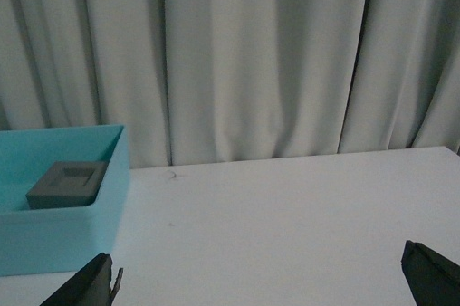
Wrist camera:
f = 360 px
(1) What is the projected distance from the fingertips to the square-recess cube at (67, 183) along the approach direction? Measure in centimetres.
Solution: Estimated 34.4 centimetres.
(2) side-to-side offset of the square-recess cube at (67, 183) from fingertips
Measure in centimetres.
Solution: Roughly 21.0 centimetres to the left.
